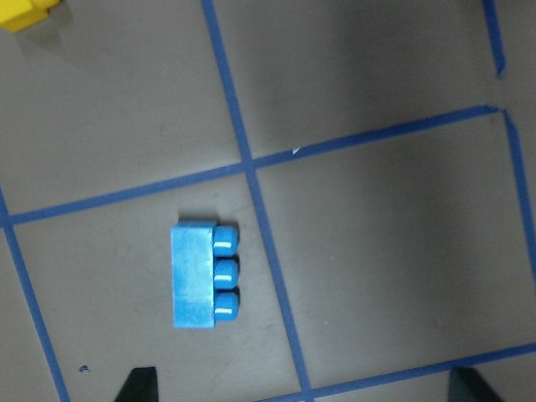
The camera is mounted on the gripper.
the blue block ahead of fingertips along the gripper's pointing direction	26.3cm
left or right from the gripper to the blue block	left
